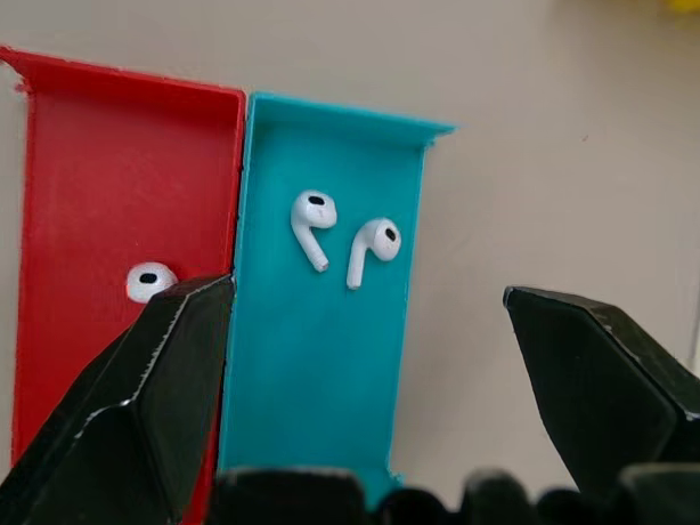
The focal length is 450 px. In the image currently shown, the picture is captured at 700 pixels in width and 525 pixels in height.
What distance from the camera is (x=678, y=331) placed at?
0.724ft

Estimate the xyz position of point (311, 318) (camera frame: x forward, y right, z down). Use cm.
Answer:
(17.7, -1.5, 2.2)

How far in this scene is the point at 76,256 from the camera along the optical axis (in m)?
0.16

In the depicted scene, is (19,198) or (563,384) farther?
(19,198)

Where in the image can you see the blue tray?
(314,382)

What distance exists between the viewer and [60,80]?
0.14 metres

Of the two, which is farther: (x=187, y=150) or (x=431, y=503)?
(x=187, y=150)

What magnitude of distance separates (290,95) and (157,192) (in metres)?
0.06

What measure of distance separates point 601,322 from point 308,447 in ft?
0.45

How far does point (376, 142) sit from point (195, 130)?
2.66 inches

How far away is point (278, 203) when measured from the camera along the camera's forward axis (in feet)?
0.55

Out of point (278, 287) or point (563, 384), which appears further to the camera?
point (278, 287)

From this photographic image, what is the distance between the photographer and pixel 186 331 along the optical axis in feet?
0.23

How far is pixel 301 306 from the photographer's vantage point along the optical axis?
0.18 metres

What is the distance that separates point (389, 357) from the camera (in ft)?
0.61

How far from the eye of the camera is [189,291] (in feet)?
0.26

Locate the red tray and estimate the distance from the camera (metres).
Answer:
(108, 188), 0.157 metres

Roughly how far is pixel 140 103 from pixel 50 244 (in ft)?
0.19

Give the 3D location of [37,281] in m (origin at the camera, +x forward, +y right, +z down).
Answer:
(0.155, -0.110, 0.007)
